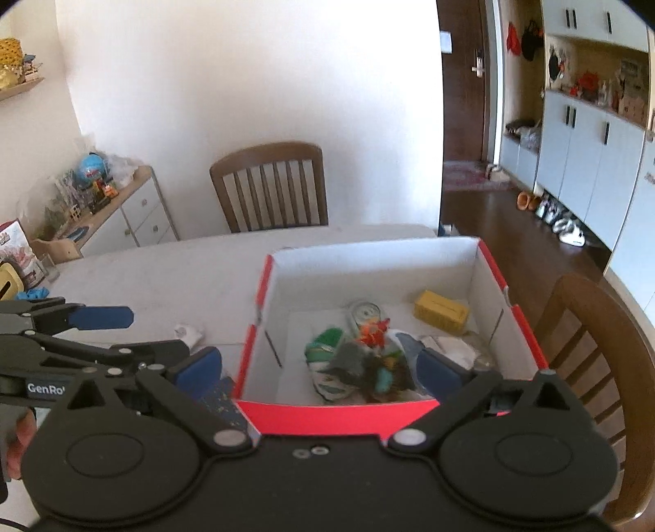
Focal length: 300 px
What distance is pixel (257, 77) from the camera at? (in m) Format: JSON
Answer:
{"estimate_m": 0.952}
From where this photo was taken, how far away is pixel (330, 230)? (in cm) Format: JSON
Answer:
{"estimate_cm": 61.1}
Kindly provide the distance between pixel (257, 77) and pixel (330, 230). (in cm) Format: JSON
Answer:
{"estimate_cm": 79.0}
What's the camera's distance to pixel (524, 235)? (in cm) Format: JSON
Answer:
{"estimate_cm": 173.8}
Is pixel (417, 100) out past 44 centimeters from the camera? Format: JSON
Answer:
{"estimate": true}
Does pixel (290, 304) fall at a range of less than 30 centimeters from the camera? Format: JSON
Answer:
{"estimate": false}
